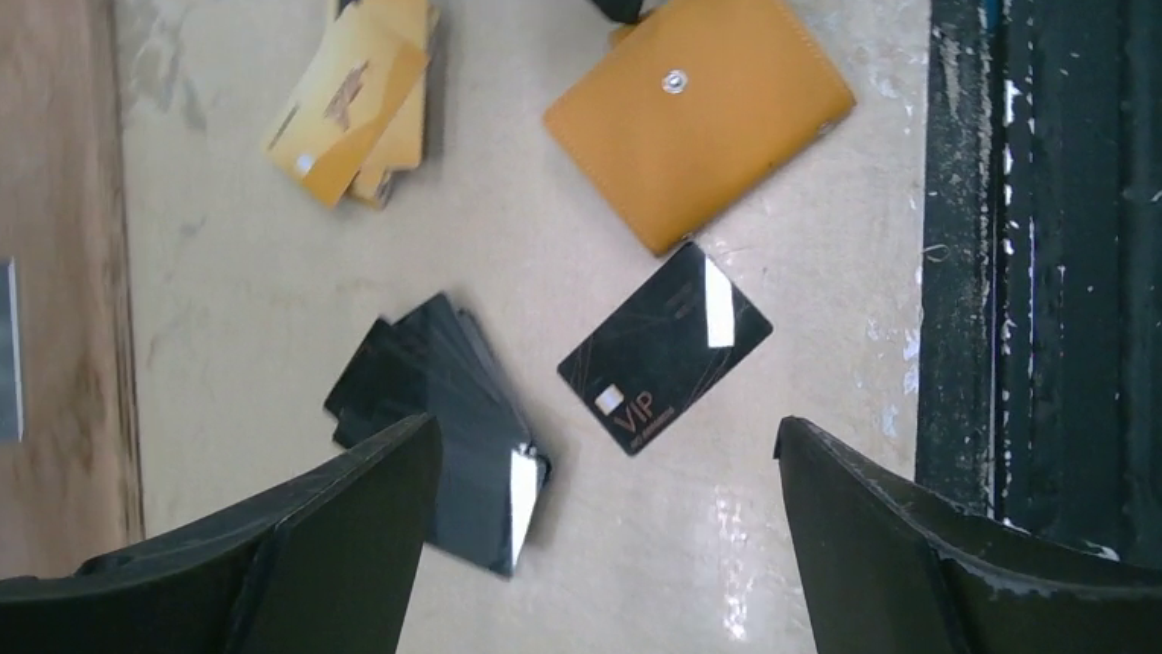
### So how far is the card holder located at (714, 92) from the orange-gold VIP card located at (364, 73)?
0.165 m

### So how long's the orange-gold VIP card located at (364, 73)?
0.083 m

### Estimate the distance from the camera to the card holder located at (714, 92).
0.261 m

